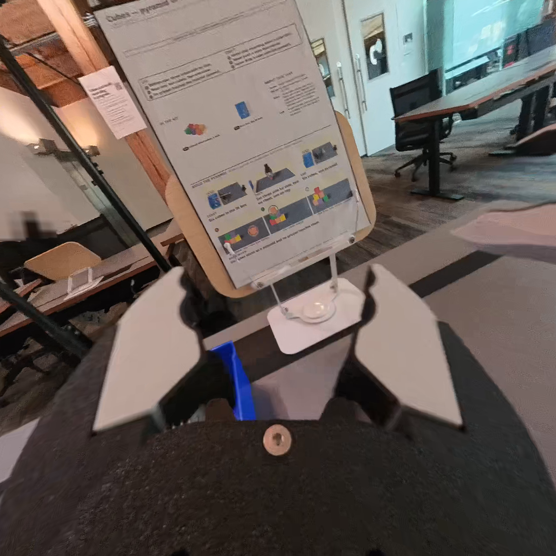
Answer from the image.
| the point at (x=215, y=83) depth | 35.7 cm |
| the point at (x=421, y=272) camera range | 53.3 cm |
| range to the point at (x=47, y=69) | 373.7 cm |
